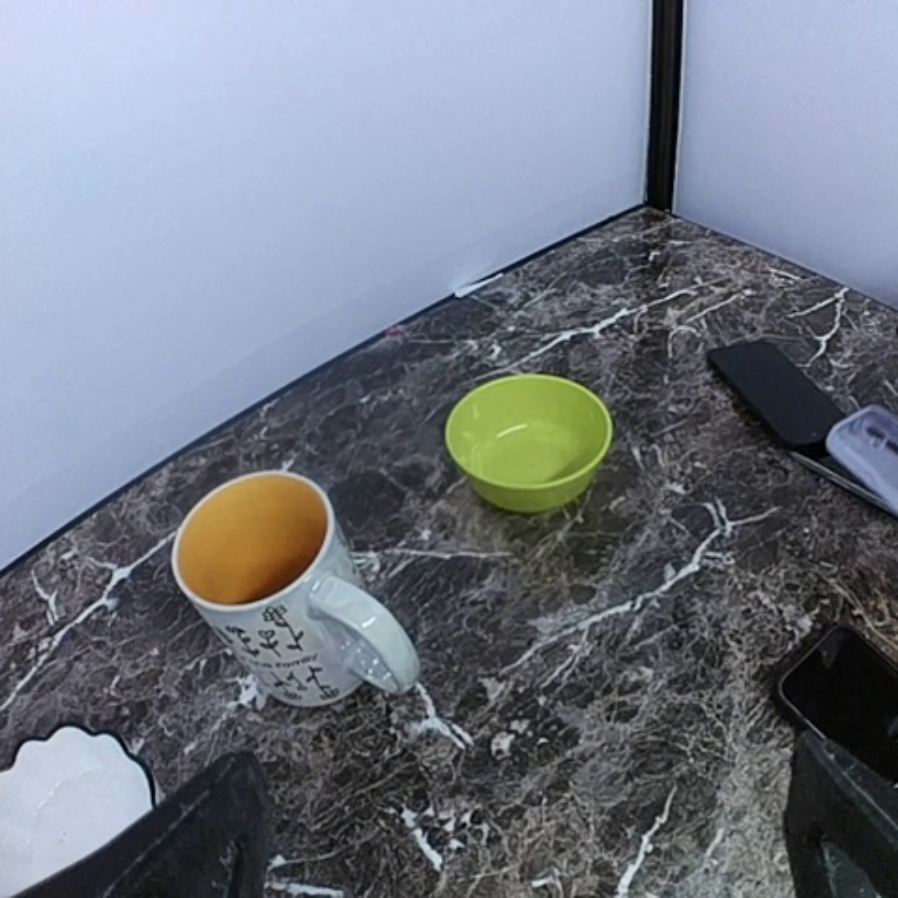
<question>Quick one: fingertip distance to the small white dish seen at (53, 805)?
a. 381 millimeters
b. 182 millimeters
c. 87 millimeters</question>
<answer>a.</answer>
